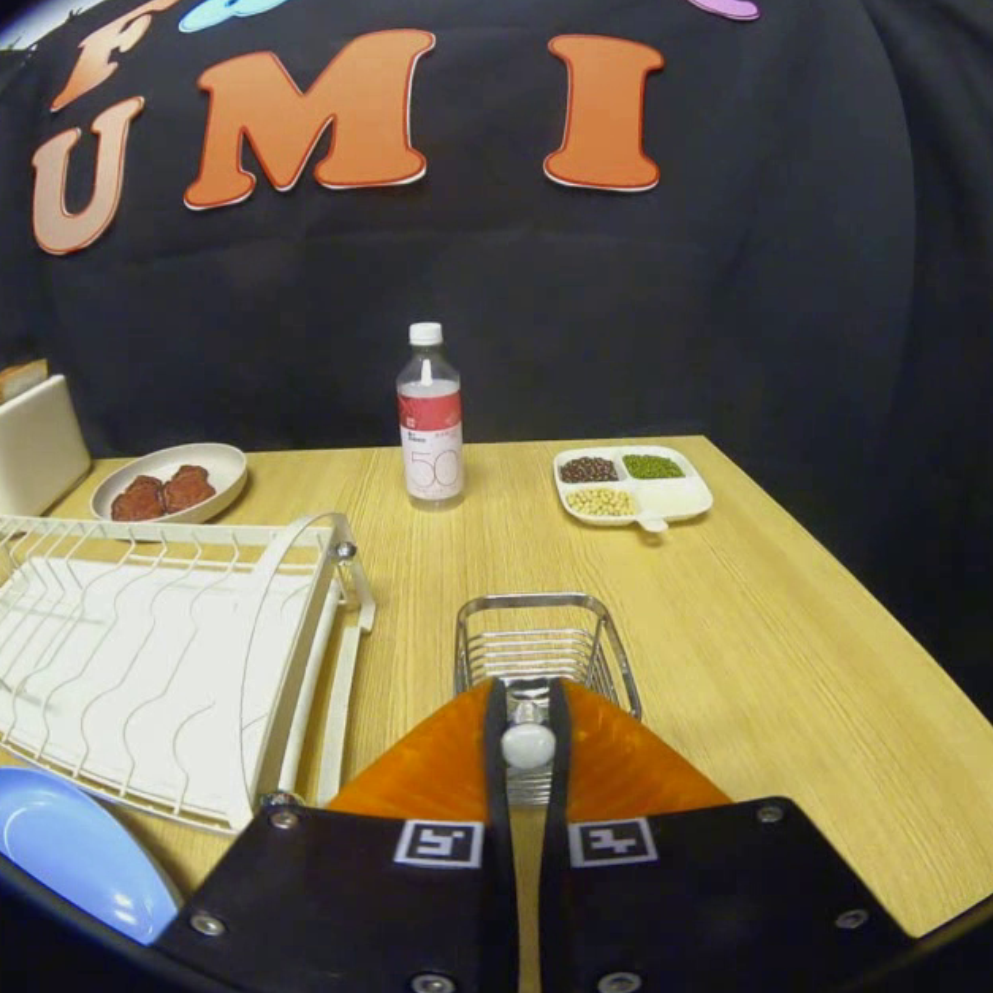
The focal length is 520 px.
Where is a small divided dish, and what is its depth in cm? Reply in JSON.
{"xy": [667, 501], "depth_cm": 46.6}
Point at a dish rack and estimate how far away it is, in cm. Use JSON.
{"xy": [110, 643], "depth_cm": 26.3}
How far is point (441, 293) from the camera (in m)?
0.60
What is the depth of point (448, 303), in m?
0.61
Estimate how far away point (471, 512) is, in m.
0.48
